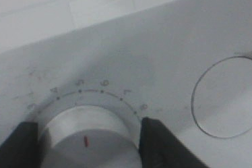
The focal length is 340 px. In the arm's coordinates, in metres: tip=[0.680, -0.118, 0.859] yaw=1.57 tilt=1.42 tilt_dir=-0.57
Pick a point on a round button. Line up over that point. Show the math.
Round button: at (230, 98)
Where the gripper would land: (87, 145)
Error right in the picture ≈ -0.003 m
Error up in the picture ≈ -0.011 m, ignoring height (the point only appears above the landing spot because of the viewpoint)
Picture right, in the arm's axes = (cos(yaw), sin(yaw)) = (cos(1.57), sin(1.57)) = (0.001, 1.000)
Picture up, in the arm's axes = (-sin(yaw), cos(yaw)) = (-1.000, 0.001)
Move = error right × picture right + error up × picture up = -0.003 × (0.001, 1.000) + (-0.011) × (-1.000, 0.001) = (0.011, -0.003) m
New position = tip + move = (0.680, -0.118) + (0.011, -0.003) = (0.691, -0.121) m
Length of the move = √(0.011² + (-0.003)²) = 0.011 m
Lined up already (within 0.02 m)? 0.011 < 0.02, so yes
